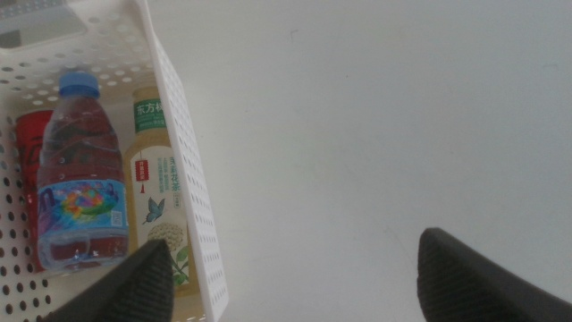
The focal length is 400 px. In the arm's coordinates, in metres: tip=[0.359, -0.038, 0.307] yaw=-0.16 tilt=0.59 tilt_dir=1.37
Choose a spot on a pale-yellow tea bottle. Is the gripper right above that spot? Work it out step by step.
Pale-yellow tea bottle: at (161, 197)
Spot straight below the gripper: (286, 258)
Error right in the image ≈ -0.099 m
Error up in the image ≈ 0.051 m
Image right, in the arm's axes = (cos(yaw), sin(yaw)) = (cos(-0.16), sin(-0.16)) = (0.987, -0.159)
Image up, in the arm's axes = (-sin(yaw), cos(yaw)) = (0.159, 0.987)
Move = error right × image right + error up × image up = -0.099 × (0.987, -0.159) + 0.051 × (0.159, 0.987) = (-0.090, 0.066) m
New position = tip + move = (0.359, -0.038) + (-0.090, 0.066) = (0.269, 0.028) m
Distance to move = √((-0.090)² + 0.066²) = 0.112 m
Lined up (within 0.02 m)? 0.112 ≥ 0.02, so no
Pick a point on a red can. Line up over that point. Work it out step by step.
Red can: at (32, 142)
Spot straight below the gripper: (286, 258)
Error right in the image ≈ -0.218 m
Error up in the image ≈ 0.105 m
Image right, in the arm's axes = (cos(yaw), sin(yaw)) = (cos(-0.16), sin(-0.16)) = (0.987, -0.159)
Image up, in the arm's axes = (-sin(yaw), cos(yaw)) = (0.159, 0.987)
Move = error right × image right + error up × image up = -0.218 × (0.987, -0.159) + 0.105 × (0.159, 0.987) = (-0.198, 0.138) m
New position = tip + move = (0.359, -0.038) + (-0.198, 0.138) = (0.161, 0.100) m
Distance to move = √((-0.198)² + 0.138²) = 0.241 m
Already lined up (within 0.02 m)? 0.241 ≥ 0.02, so no
